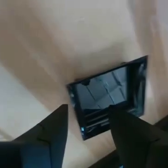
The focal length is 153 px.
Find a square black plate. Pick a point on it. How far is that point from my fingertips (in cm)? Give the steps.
Where the fingertips would meet: at (89, 110), depth ≈ 10.9 cm
Square black plate: at (109, 95), depth ≈ 13.5 cm
Forward = object depth − fingertip depth = 13.5 − 10.9 = 2.6 cm
Right of the fingertips ≈ 2.1 cm
Down from the fingertips ≈ -0.9 cm
Straight-line distance = √(forward² + right² + down²) = √(2.6² + 2.1² + (-0.9)²) = 3.5 cm
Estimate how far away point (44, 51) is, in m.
0.10
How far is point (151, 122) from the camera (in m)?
0.18
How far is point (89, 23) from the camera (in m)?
0.10
